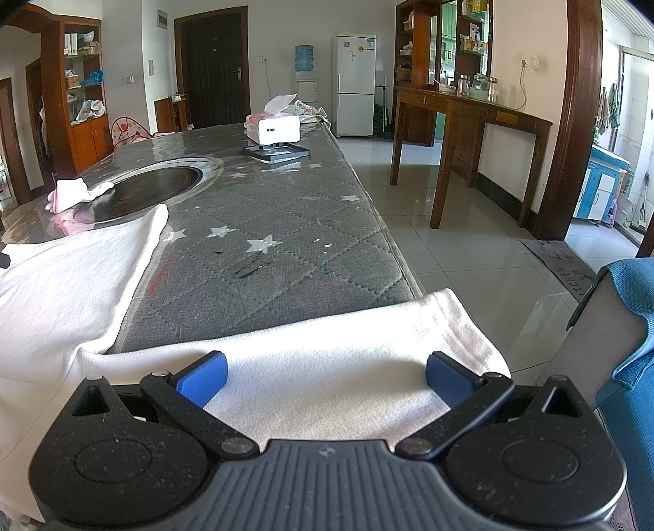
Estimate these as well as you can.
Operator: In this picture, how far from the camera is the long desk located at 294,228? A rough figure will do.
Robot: 28 centimetres
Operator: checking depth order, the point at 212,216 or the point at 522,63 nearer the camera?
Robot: the point at 212,216
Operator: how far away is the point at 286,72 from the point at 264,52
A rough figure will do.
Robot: 45 centimetres
